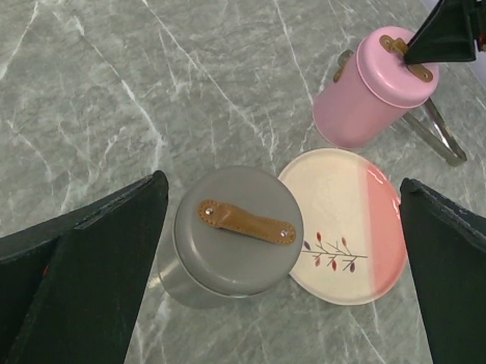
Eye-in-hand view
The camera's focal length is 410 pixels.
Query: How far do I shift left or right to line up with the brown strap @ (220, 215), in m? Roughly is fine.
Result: From here, 0.05 metres left.
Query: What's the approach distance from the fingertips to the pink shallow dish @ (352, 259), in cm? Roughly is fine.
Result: Close to 13 centimetres.
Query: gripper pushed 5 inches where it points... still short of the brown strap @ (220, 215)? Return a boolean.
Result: False
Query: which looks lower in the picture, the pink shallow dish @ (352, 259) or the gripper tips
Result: The pink shallow dish @ (352, 259) is lower in the picture.
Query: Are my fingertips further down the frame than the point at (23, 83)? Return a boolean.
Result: True.
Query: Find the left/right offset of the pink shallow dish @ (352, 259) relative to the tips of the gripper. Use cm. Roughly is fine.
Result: Something like 7 centimetres right.
